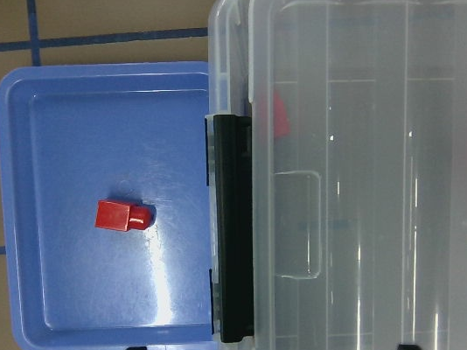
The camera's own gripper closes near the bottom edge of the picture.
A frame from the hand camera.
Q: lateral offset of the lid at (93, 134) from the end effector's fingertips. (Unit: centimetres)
left 19.1cm
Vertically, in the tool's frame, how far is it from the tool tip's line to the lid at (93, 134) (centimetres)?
up 10.6cm
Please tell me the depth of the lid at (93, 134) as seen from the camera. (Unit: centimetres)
47.9cm
